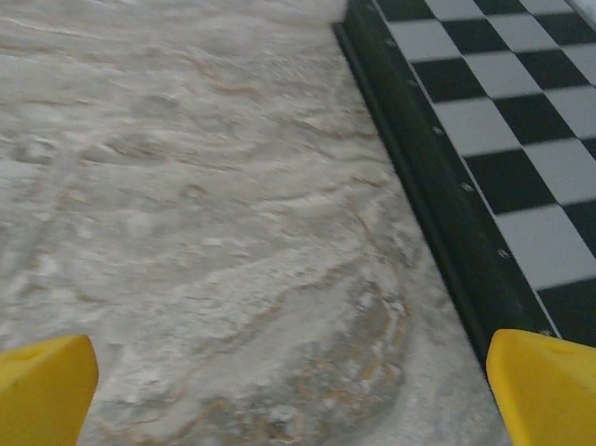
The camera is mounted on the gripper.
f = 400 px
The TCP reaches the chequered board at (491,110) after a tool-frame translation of 0.125 meters to the right, 0.020 meters up and 0.175 meters forward.
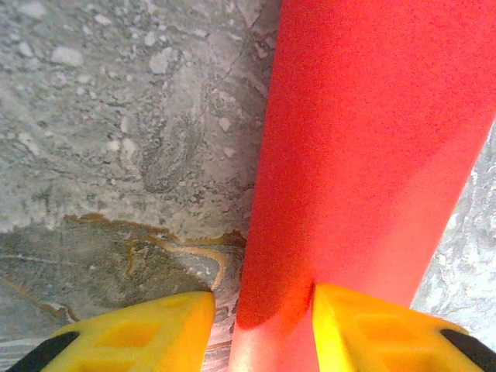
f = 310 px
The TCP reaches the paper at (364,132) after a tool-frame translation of 0.028 meters to the right, 0.051 meters up and 0.008 meters forward.
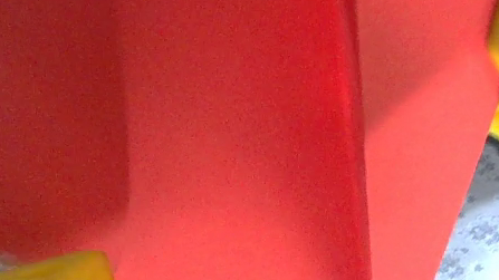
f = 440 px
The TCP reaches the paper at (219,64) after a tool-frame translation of 0.019 meters to the left, 0.041 meters up and 0.017 meters forward.
